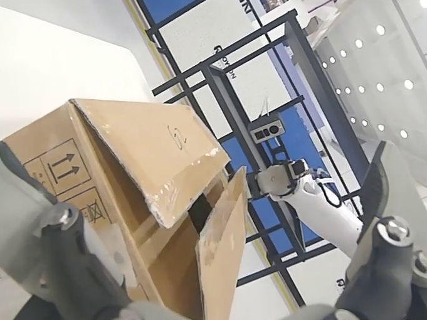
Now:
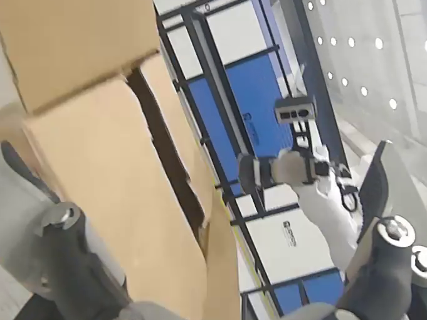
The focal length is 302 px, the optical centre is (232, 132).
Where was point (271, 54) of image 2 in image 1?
[297, 105]
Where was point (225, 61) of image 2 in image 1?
[254, 118]
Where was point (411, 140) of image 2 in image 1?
out of view
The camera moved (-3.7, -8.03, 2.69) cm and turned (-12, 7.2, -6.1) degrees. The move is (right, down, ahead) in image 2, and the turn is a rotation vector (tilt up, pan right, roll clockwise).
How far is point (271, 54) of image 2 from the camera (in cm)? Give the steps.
Same point in image 1: (297, 105)
Lens distortion: small
Corrected for the turn = (297, 105) rotated by (12, -7.2, 6.1) degrees = (266, 46)
Disparity in y = 46 - 54 = -8 px, too small to triangulate
Depth ≈ 307.5 cm
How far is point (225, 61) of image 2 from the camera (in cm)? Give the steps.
Same point in image 1: (254, 118)
Lens distortion: small
Corrected for the turn = (254, 118) rotated by (12, -7.2, 6.1) degrees = (221, 54)
Disparity in y = 54 - 61 = -7 px, too small to triangulate
Depth ≈ 312.8 cm
